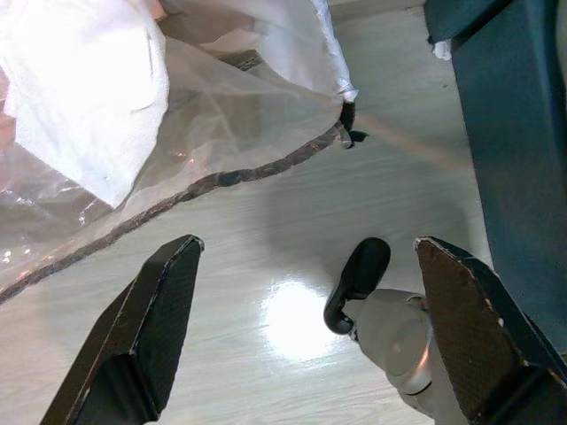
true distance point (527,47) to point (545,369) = 0.613 m
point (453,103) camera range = 0.669 m
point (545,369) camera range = 0.064 m
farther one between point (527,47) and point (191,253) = point (527,47)
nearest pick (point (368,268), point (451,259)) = point (451,259)
